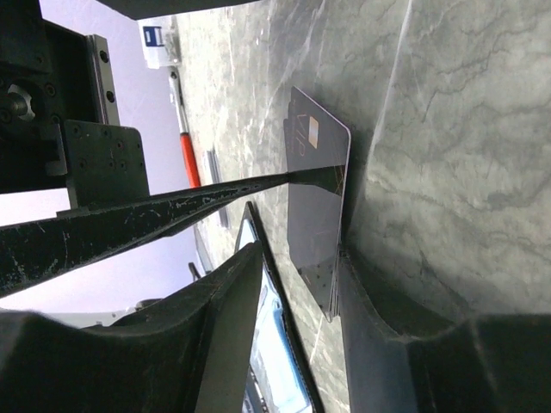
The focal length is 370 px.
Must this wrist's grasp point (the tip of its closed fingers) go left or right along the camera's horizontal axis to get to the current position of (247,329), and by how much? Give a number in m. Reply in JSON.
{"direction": "left", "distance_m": 0.018}

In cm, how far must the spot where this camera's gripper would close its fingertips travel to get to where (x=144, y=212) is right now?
6.3

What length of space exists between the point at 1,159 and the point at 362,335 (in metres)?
0.153

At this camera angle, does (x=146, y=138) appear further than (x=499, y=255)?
Yes

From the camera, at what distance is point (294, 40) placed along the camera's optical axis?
16.1 cm

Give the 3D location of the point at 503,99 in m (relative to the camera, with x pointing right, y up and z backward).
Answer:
(0.045, 0.021, -0.070)

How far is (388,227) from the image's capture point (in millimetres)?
117

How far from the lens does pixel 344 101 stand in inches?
5.12

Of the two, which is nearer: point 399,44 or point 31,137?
point 399,44

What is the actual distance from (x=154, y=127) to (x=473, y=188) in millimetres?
770

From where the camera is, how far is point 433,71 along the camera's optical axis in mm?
87

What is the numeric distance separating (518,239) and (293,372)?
19.6 cm

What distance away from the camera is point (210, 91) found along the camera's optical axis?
37.9cm

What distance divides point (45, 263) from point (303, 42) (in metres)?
0.126

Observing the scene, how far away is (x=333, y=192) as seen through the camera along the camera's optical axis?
0.144 meters

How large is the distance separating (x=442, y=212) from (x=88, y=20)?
76.8cm

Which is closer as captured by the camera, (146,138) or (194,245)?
(146,138)

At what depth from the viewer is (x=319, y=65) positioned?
14.4cm

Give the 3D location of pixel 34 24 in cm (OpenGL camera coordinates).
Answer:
(-9.3, 7.1, -15.4)

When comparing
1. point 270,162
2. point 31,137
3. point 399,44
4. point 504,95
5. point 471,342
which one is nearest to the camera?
point 471,342

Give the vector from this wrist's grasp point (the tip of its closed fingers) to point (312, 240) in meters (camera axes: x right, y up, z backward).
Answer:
(0.008, 0.002, -0.028)

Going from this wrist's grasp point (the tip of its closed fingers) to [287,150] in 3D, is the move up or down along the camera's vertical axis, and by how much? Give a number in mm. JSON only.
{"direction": "up", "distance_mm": 46}

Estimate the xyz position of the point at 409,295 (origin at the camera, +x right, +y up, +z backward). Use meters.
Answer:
(0.042, -0.028, -0.113)

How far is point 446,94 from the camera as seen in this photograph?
84 mm

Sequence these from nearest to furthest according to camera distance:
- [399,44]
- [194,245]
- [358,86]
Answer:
1. [399,44]
2. [358,86]
3. [194,245]

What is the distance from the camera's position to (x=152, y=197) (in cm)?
15.7

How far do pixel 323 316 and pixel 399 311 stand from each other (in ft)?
0.383
